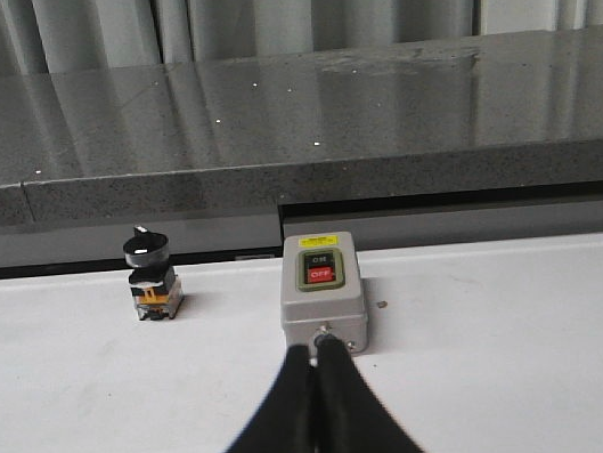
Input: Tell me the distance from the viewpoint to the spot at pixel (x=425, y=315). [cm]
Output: 43.4
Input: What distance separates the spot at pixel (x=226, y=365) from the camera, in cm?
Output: 40.3
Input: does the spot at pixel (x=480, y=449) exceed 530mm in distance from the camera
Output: No
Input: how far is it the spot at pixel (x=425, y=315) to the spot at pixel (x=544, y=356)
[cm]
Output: 8.9
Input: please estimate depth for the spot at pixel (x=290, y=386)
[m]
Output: 0.092
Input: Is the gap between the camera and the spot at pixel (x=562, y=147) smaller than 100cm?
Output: Yes
